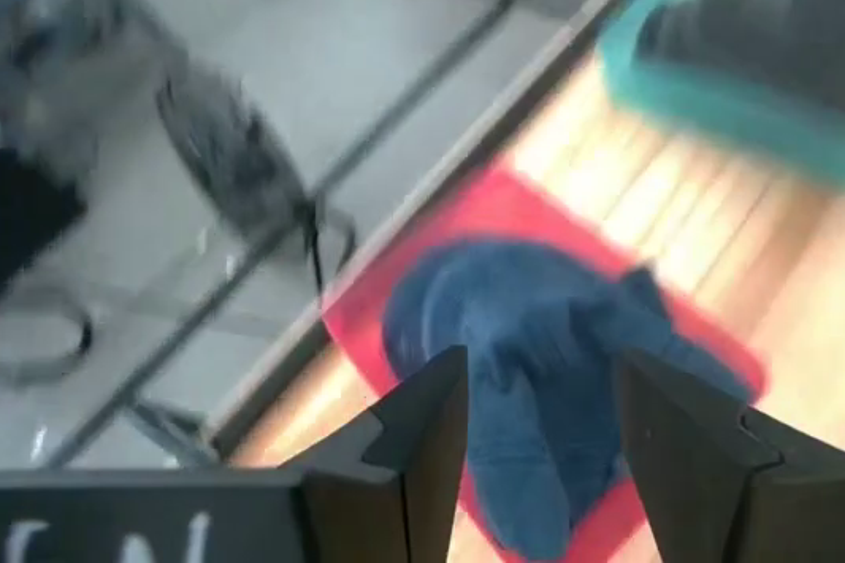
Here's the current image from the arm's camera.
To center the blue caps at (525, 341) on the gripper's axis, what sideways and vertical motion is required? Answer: Right 0.005 m; down 0.070 m.
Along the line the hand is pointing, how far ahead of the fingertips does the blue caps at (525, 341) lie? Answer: About 0.156 m.
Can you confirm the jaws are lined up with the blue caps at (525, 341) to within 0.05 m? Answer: No.
